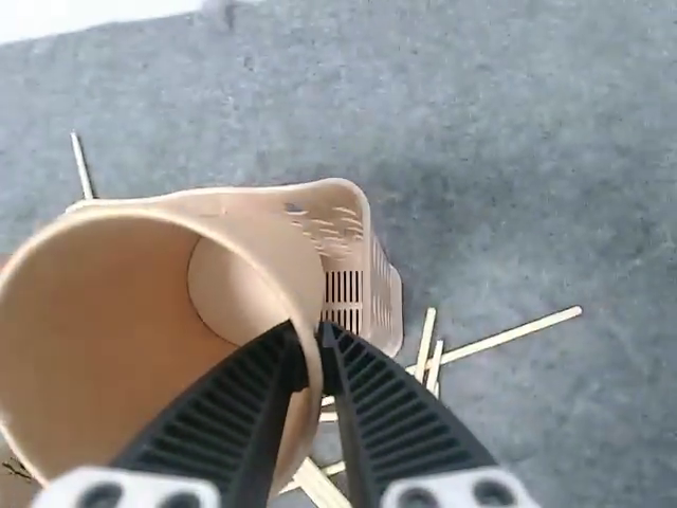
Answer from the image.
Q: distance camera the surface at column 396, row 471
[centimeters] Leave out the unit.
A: 8.2
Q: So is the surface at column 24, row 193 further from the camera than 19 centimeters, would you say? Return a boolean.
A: true
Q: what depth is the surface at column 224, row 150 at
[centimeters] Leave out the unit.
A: 41.0
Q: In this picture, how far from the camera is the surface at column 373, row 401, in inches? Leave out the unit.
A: 3.9
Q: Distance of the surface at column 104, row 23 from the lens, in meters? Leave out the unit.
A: 0.478
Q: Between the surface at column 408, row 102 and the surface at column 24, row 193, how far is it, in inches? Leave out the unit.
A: 14.3
